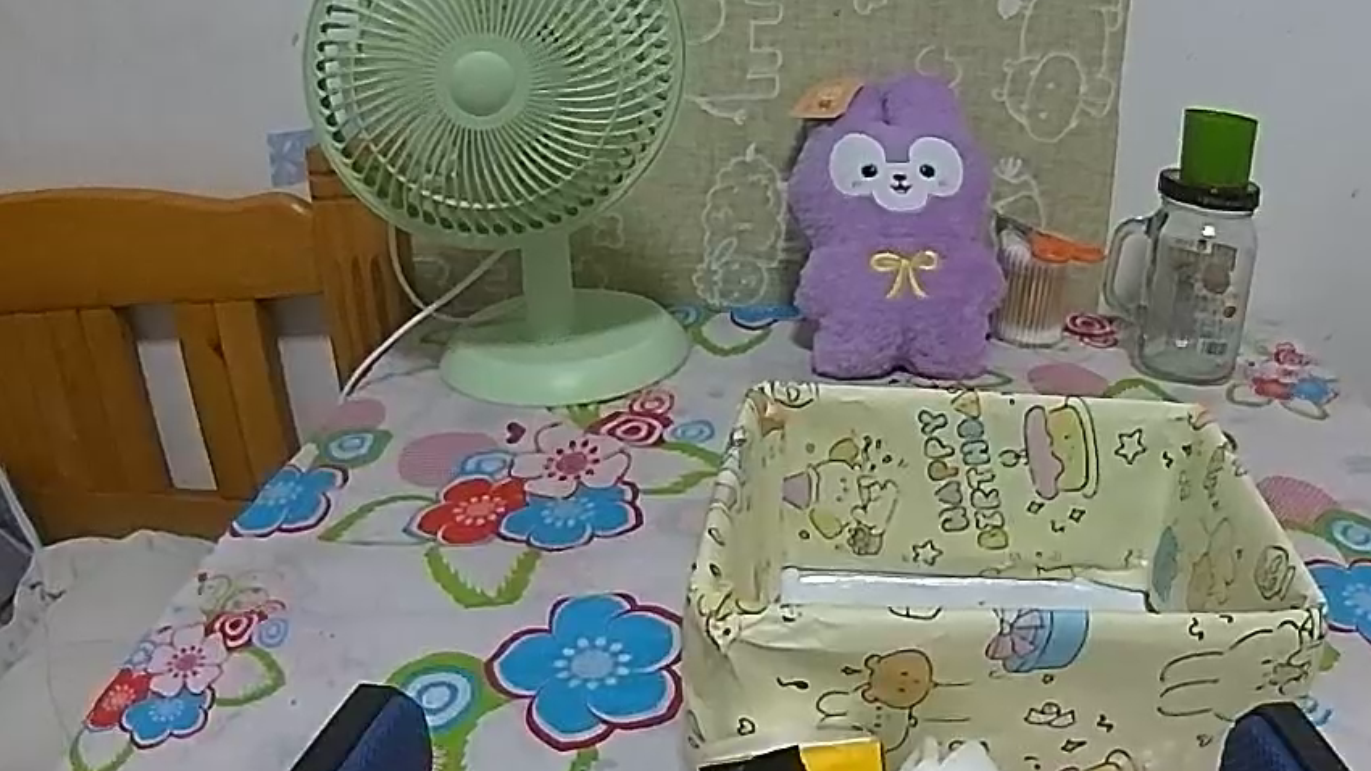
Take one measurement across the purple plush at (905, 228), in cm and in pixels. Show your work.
Actual span ≈ 13.4 cm
Opposite edges: (797, 234), (993, 224)
Apparent span = √((993 − 797)² + (234 − 224)²) = 196 px
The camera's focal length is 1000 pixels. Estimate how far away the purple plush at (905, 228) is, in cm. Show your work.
Depth = focal length × actual span / apparent span = 1000 × 13.4 / 196 = 68.4 cm
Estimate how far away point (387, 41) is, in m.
0.472
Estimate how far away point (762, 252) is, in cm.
76.8
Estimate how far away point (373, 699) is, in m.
0.102
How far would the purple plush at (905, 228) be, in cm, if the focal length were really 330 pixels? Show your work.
Depth = focal length × actual span / apparent span = 330 × 13.4 / 196 = 22.6 cm
